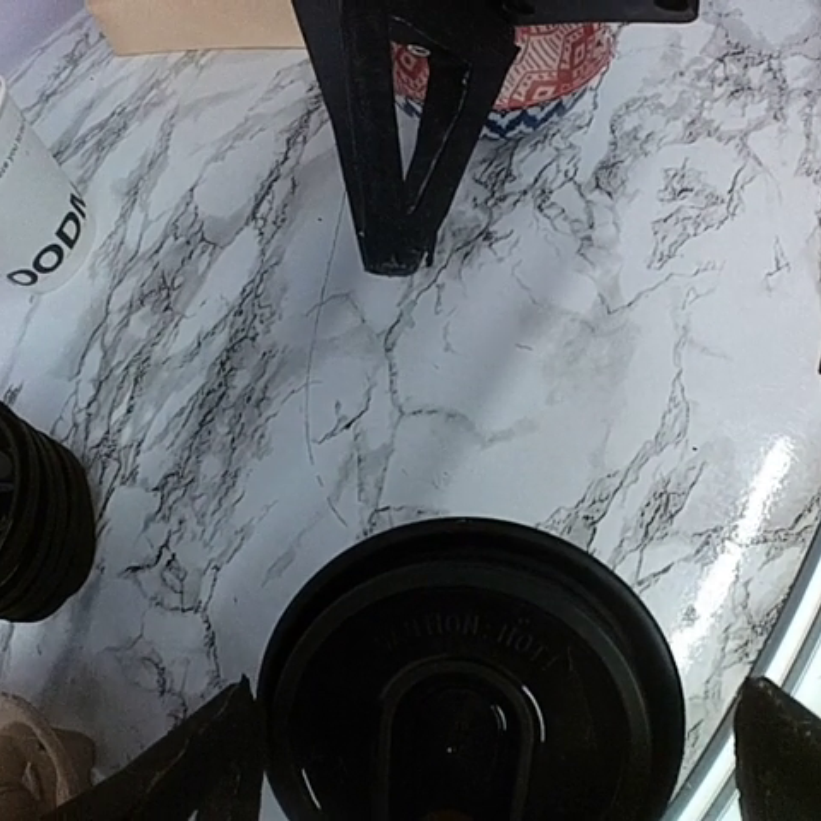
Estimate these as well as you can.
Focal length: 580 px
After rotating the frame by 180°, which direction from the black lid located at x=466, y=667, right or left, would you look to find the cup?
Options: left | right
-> right
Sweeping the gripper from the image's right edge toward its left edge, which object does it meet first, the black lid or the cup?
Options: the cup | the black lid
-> the black lid
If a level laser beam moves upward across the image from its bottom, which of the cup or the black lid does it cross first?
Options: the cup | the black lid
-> the black lid
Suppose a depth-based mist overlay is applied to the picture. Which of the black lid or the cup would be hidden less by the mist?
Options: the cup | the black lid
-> the black lid
